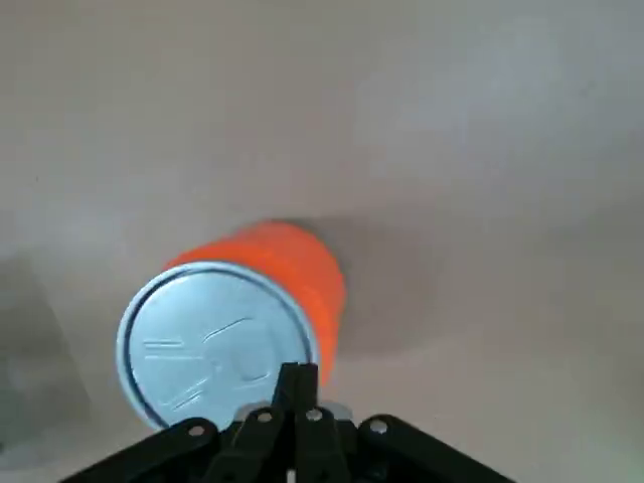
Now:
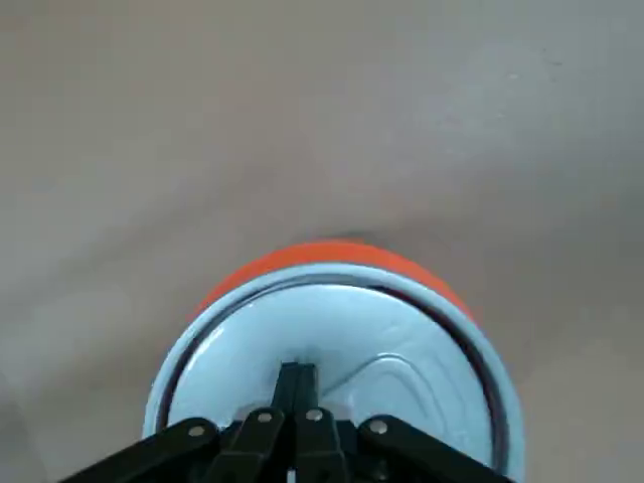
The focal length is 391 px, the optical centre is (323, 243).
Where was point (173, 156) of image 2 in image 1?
[172, 143]
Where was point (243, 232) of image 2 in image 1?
[218, 208]
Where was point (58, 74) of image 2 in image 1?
[90, 68]
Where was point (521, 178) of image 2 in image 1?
[436, 195]
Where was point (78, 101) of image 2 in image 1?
[104, 91]
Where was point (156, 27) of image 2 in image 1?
[166, 38]
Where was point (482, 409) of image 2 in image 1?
[299, 353]
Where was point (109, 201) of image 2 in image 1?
[122, 172]
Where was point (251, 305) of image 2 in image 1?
[179, 278]
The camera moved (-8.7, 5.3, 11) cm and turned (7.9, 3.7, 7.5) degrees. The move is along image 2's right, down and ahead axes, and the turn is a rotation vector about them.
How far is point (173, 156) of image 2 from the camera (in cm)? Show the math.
In image 1: (172, 143)
Lens distortion: small
Corrected for the turn = (172, 143) rotated by (-7.9, -3.7, -7.5) degrees = (138, 219)
Shift in y = 219 - 156 = 63 px
Pixels from centre = 219 - 243 = -24 px
Depth = (focal length * move down - pixels from centre * move ahead) / shift = (391 * 5.3 - (-24) * 11) / 63 = (2072.3 - (-264)) / 63 = 2336.3 / 63 = 37.1 cm
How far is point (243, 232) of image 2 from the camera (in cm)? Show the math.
In image 1: (218, 208)
Lens distortion: small
Corrected for the turn = (218, 208) rotated by (-7.9, -3.7, -7.5) degrees = (190, 278)
Shift in x = 190 - 243 = -53 px
Pixels from centre = 190 - 323 = -133 px
Depth = (focal length * move right - pixels from centre * move ahead) / shift = (391 * (-8.7) - (-133) * 11) / (-53) = (-3401.7 - (-1463)) / (-53) = -1938.7 / (-53) = 36.6 cm
